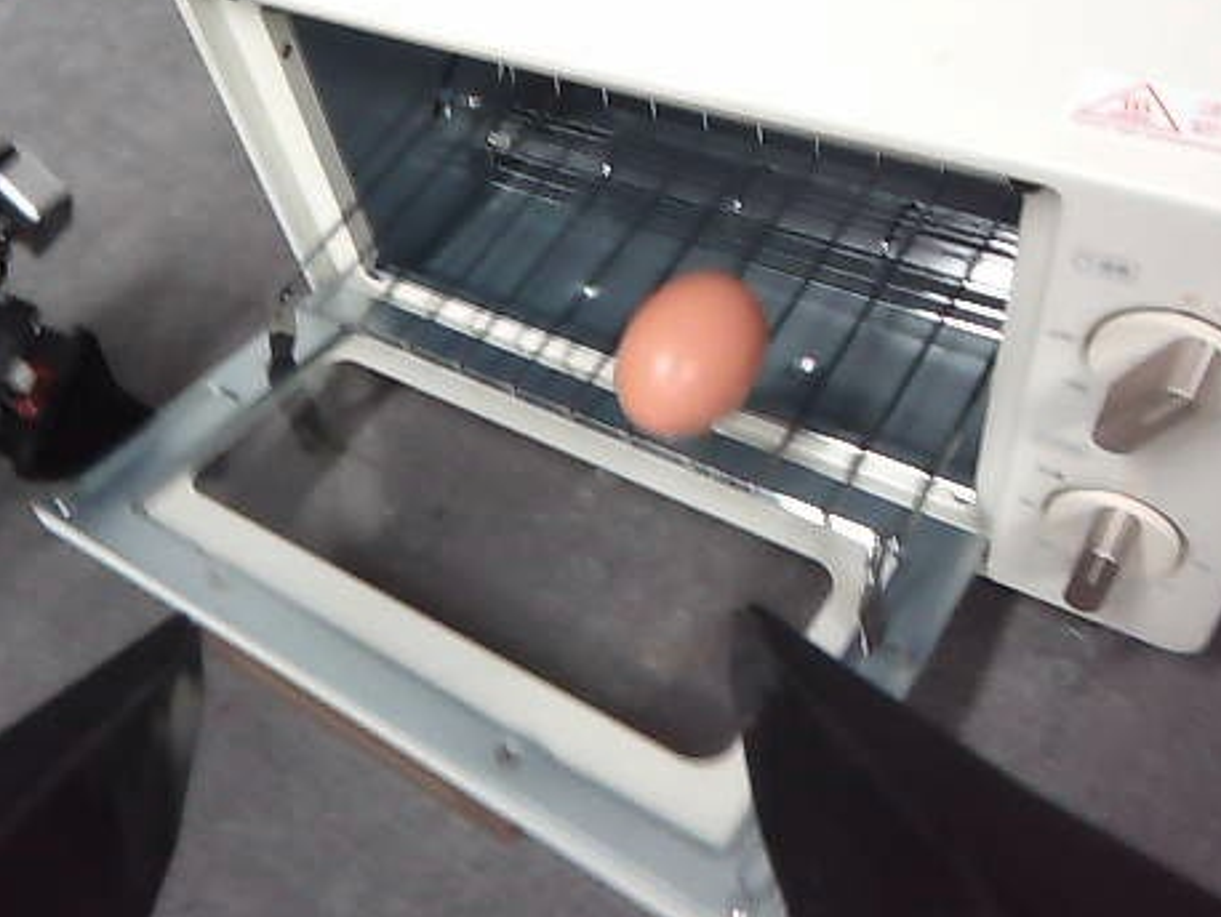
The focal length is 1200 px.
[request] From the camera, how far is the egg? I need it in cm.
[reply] 37.3 centimetres
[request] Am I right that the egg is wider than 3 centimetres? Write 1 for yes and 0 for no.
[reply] 1
